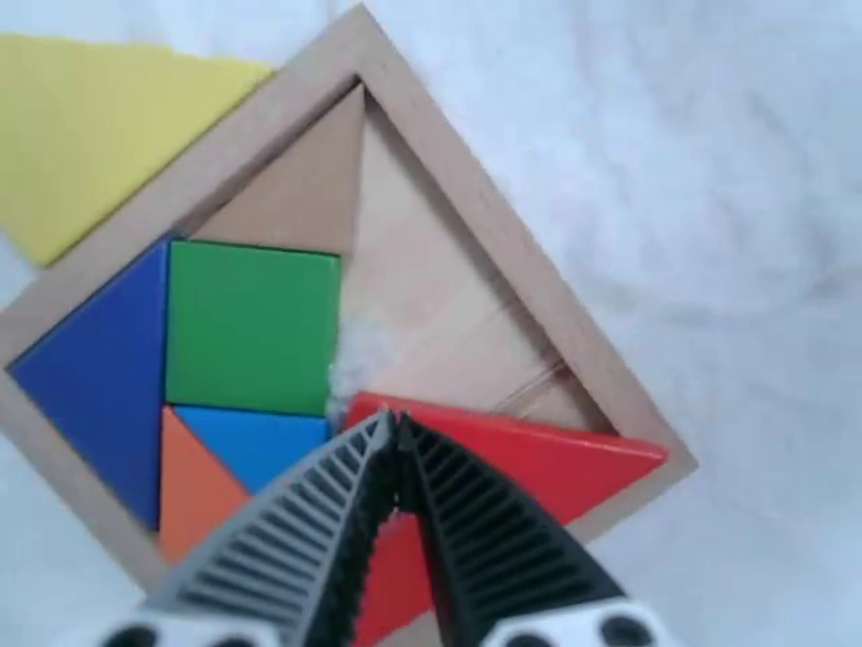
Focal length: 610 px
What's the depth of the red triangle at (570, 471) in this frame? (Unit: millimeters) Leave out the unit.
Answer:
134
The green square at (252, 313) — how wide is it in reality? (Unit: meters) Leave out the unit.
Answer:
0.035
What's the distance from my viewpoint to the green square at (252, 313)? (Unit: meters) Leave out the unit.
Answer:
0.130
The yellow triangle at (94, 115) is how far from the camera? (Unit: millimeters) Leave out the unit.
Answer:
127
